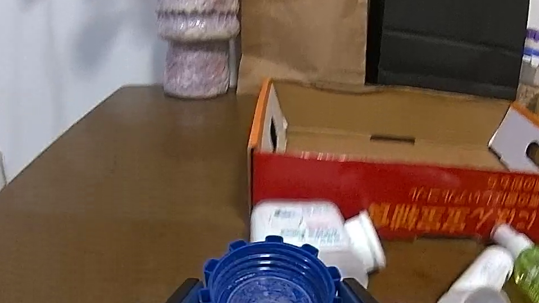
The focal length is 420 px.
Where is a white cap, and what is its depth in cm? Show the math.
Location: (360, 229)
Endpoints: (355, 217), (376, 270)
Span in the image = √((376 - 355)² + (270 - 217)²) = 57 px
Actual span ≈ 3.9 cm
Distance = focal length × actual span / span in the image = 420 × 3.9 / 57 = 28.7 cm
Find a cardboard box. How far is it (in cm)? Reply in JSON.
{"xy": [494, 158], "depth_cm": 49.4}
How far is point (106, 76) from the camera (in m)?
0.746
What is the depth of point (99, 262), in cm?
28.4
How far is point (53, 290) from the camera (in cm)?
25.1
